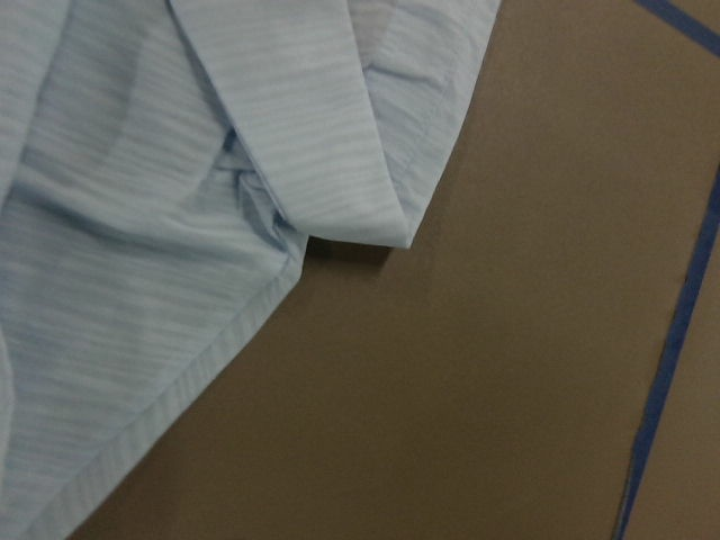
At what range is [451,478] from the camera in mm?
203

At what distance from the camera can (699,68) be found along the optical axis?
0.811 feet

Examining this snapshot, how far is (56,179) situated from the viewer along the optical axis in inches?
6.62

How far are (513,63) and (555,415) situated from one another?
5.84 inches

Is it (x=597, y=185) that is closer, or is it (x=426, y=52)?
(x=426, y=52)

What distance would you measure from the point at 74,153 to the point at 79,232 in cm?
2.6

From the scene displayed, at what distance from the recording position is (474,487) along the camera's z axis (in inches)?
8.11

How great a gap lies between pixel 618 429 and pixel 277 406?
14.9 centimetres

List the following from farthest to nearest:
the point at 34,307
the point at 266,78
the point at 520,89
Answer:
the point at 520,89 > the point at 266,78 > the point at 34,307

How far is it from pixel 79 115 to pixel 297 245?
0.084 m

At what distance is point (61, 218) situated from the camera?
0.169 metres

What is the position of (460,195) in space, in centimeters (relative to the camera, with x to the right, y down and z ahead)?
(4.0, -2.9, 20.9)

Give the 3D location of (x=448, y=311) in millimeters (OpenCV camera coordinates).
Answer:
(34, 17, 206)

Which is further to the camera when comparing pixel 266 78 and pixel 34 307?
pixel 266 78

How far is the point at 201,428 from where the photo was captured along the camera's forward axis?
179mm

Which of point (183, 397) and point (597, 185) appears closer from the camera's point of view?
point (183, 397)

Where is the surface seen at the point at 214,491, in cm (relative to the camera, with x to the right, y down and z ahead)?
(-5.1, 7.7, 17.9)

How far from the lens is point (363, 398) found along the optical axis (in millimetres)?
195

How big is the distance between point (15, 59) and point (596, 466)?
26.4cm

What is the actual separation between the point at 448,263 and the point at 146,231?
11.2cm

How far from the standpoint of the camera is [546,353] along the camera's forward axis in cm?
21.8

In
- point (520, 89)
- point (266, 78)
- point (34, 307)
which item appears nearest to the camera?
point (34, 307)

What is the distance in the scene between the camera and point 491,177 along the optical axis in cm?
21.3
